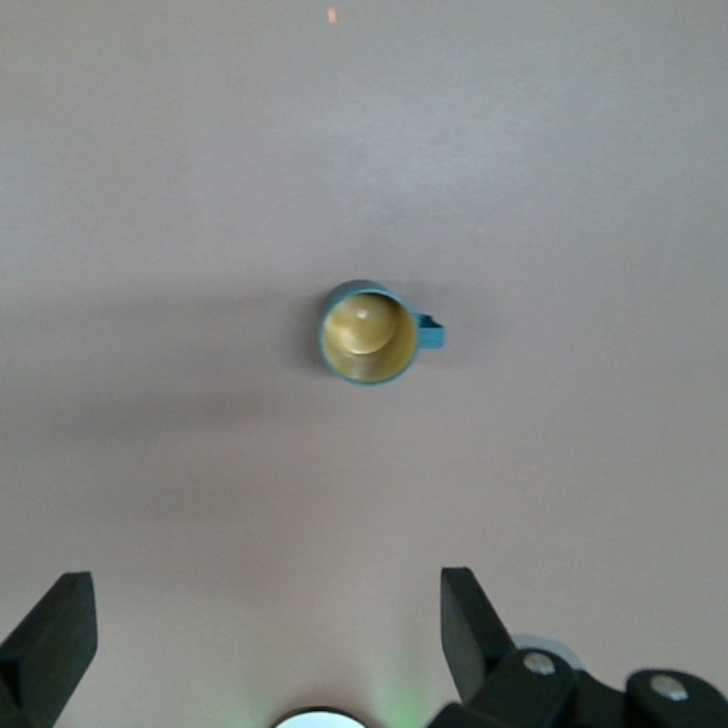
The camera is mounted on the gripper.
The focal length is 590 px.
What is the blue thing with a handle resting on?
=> A plain greyish surface
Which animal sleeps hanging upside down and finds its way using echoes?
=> Many bats sleep hanging upside down and navigate using echoes.
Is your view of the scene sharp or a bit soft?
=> A bit soft and grainy
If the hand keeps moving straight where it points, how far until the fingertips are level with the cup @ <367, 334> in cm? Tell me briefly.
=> About 41.0cm.
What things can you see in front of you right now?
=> A mug, a tiny orange-pink scrap, a white round object and black gripper fingers
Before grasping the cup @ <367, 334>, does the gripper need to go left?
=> No
